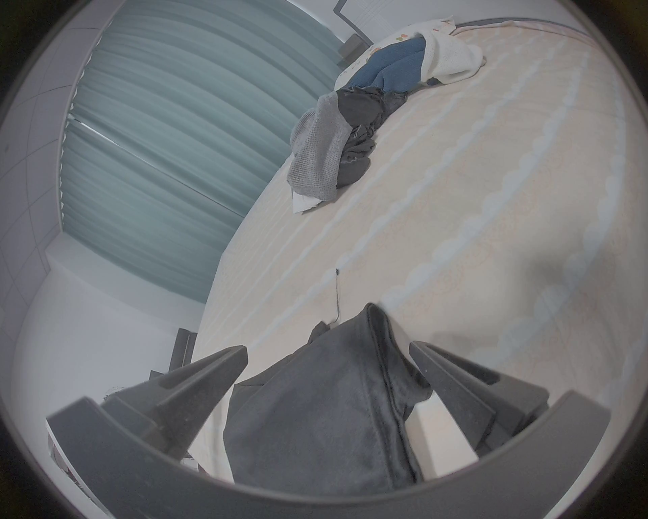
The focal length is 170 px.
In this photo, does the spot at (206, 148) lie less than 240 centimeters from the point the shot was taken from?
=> Yes
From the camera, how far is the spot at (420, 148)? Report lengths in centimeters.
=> ~18.4 centimeters
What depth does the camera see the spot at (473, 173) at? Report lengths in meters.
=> ~0.120 meters
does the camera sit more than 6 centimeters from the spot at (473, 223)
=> Yes
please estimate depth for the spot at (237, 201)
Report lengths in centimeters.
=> ~147.3 centimeters
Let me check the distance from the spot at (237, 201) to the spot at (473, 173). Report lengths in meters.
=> ~1.705 meters
